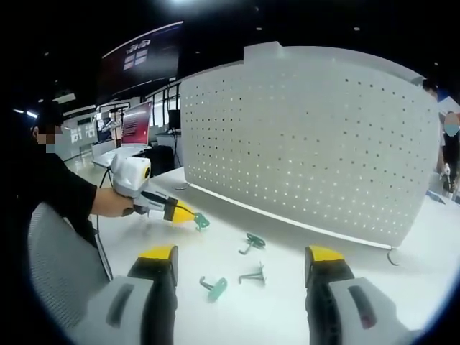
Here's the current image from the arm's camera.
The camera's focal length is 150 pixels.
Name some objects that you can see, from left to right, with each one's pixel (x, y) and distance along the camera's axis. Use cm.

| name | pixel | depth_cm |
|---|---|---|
| large display screen | [135, 129] | 67.5 |
| laptop | [135, 125] | 67.5 |
| white pegboard | [344, 148] | 23.2 |

